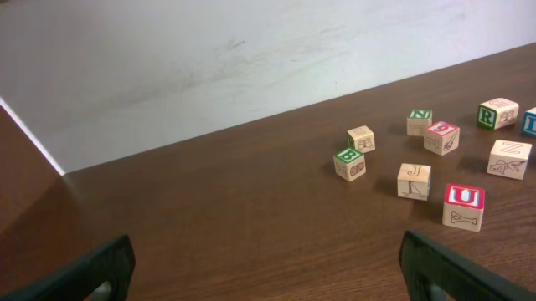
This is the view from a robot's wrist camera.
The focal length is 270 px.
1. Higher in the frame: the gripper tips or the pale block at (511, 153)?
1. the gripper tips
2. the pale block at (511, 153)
2.
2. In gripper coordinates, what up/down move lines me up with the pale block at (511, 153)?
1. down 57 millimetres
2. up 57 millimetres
1.
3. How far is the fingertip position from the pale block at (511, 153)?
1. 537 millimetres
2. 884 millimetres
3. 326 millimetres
3.
